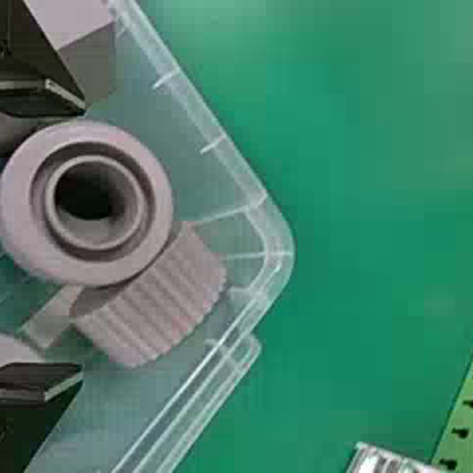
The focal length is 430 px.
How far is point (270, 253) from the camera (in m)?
0.301
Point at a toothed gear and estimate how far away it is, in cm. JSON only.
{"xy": [136, 316], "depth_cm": 26.9}
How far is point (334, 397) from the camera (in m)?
0.509
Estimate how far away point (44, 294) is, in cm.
32.2
